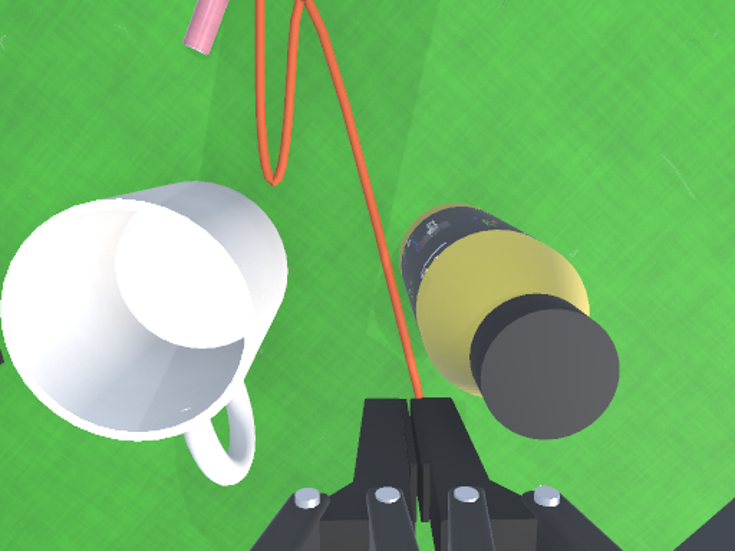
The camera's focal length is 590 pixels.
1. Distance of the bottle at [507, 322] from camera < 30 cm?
Yes.
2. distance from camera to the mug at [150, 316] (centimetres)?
The camera sees the mug at [150, 316] at a depth of 25.7 cm.
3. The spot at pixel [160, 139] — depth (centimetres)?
The spot at pixel [160, 139] has a depth from the camera of 24.4 cm.
